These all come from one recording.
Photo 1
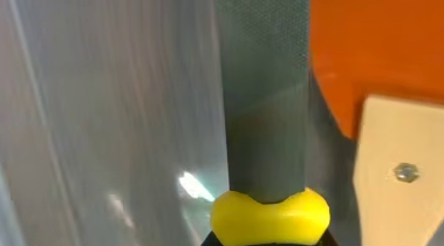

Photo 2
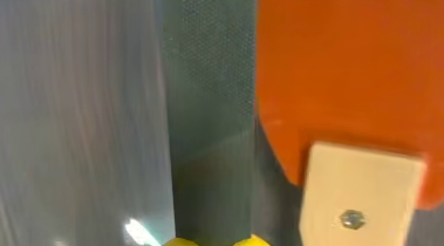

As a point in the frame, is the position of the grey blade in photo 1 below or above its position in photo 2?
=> above
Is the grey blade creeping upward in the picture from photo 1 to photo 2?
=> no
